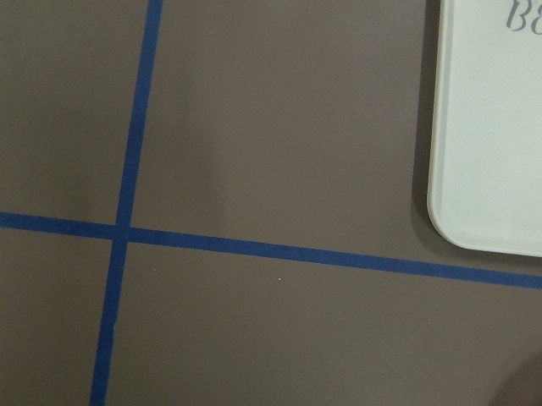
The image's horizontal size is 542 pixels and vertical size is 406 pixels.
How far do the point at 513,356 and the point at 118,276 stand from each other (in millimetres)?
299

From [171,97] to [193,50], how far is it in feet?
0.13

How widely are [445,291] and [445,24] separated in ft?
0.68

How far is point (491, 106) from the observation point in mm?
316

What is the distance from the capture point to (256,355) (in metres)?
0.28

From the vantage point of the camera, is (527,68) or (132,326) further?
(527,68)

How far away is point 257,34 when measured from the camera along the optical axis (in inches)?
11.60

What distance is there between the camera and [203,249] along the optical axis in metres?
0.28

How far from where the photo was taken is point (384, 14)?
0.31 metres

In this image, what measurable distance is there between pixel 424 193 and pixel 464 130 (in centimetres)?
6.1

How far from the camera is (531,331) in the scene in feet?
1.00

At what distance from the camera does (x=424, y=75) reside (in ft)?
1.01

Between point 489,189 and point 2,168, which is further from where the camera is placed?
point 489,189

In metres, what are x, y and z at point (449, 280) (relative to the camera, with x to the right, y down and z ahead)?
(0.135, 0.057, 0.299)

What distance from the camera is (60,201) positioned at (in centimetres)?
26.5

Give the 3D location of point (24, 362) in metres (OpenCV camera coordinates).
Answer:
(-0.160, 0.102, 0.254)

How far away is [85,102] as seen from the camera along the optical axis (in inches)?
10.75

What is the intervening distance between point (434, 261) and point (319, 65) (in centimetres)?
17.2

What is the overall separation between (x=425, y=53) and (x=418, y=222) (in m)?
0.13

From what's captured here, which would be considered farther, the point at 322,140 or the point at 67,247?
the point at 322,140

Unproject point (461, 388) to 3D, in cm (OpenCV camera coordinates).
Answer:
(14.2, 13.7, 29.3)
